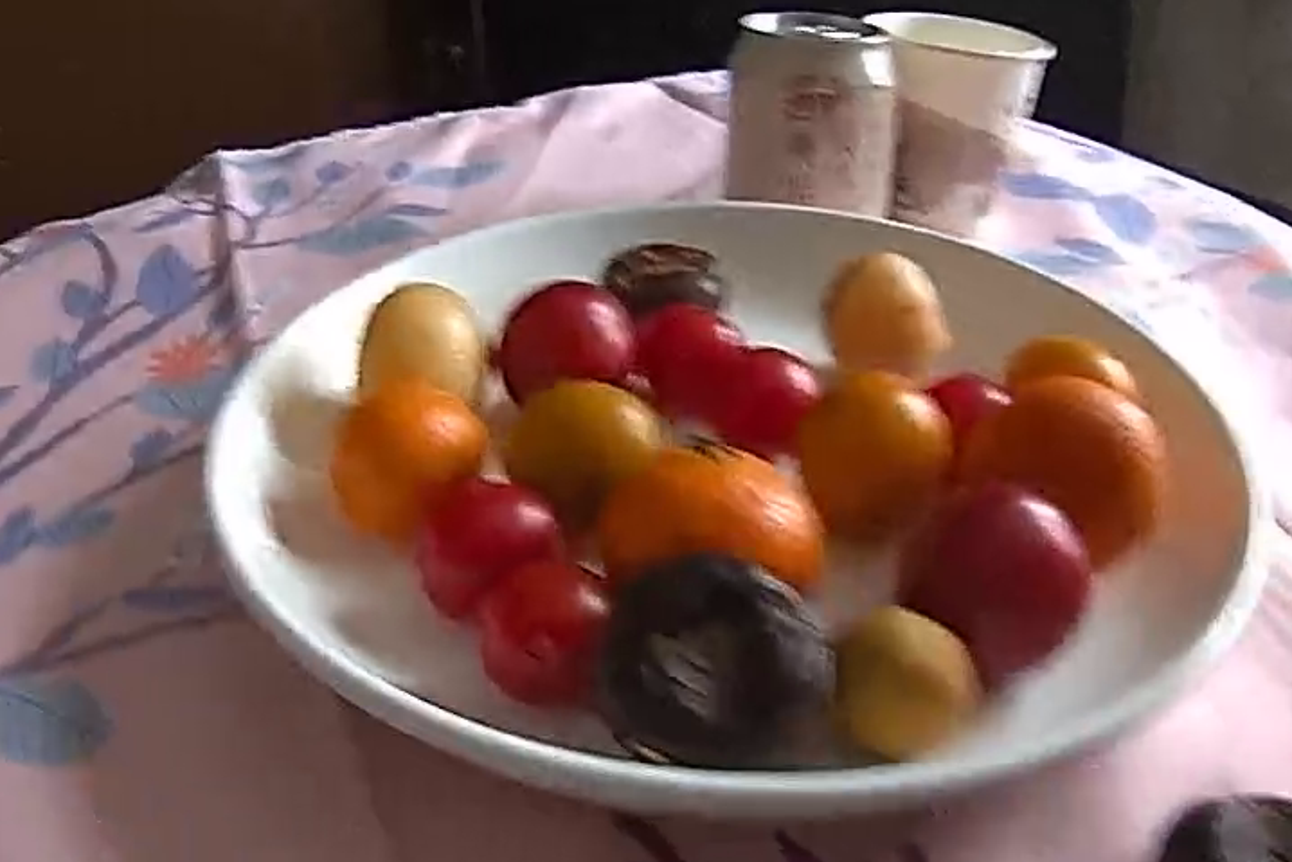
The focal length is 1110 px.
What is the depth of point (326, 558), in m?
0.239
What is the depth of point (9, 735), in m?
0.207
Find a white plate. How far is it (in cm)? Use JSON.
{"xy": [342, 600], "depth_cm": 22.9}
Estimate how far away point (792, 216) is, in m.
0.359
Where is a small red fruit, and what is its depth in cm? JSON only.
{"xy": [571, 332], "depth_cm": 28.1}
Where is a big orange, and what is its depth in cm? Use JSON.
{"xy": [1082, 445], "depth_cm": 22.9}
